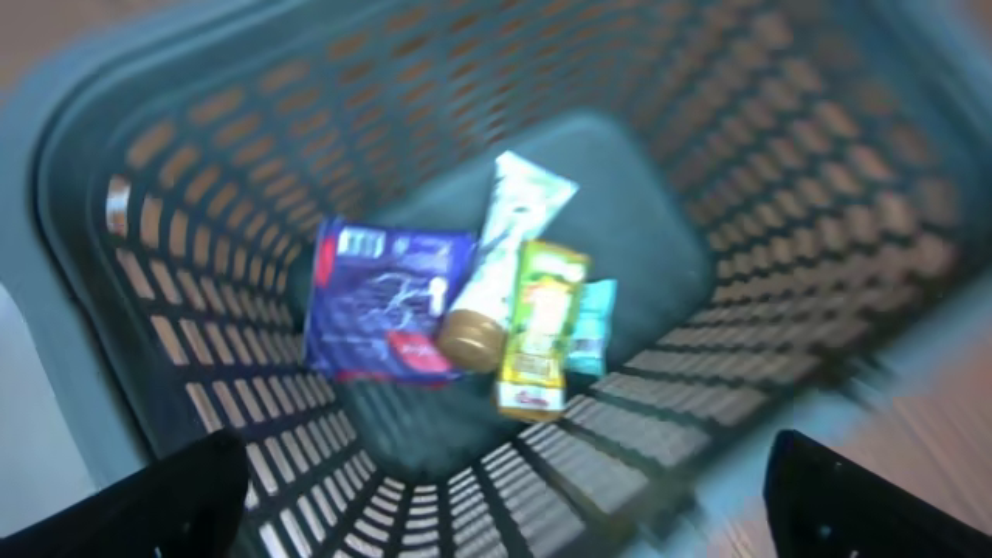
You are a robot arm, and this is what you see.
Starting above the teal packet @ 591,334, does the gripper need to move right in the image to reach the purple pack @ 391,272? -> no
If the purple pack @ 391,272 were pushed straight toward the teal packet @ 591,334, which way would it move from the camera's view, left or right? -> right
